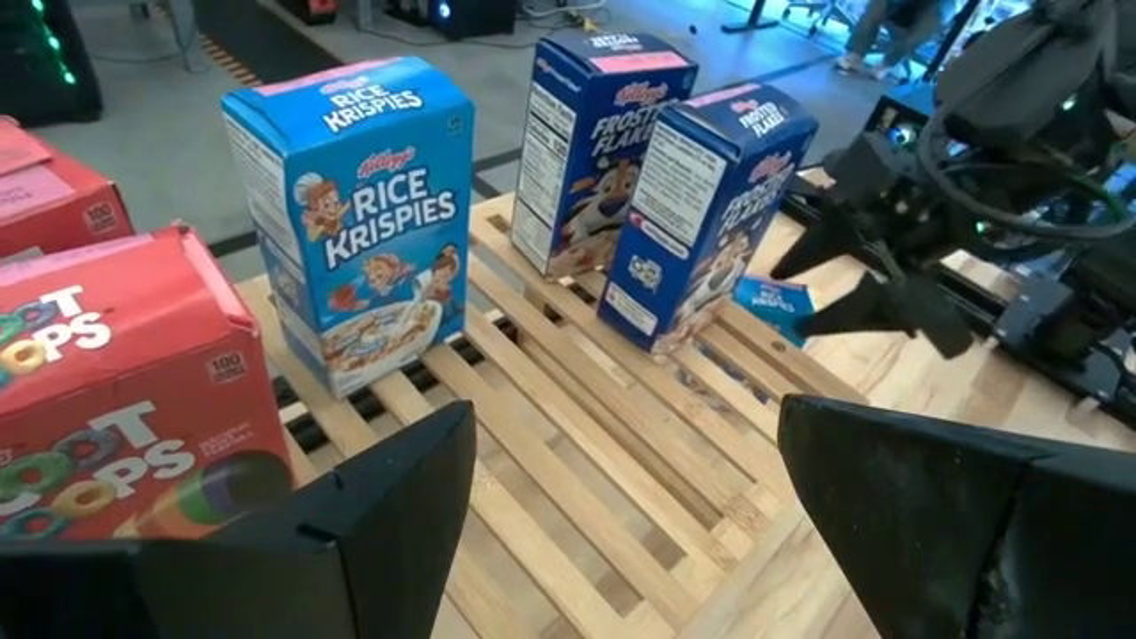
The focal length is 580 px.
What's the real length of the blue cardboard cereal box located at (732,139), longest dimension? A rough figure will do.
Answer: 13 cm.
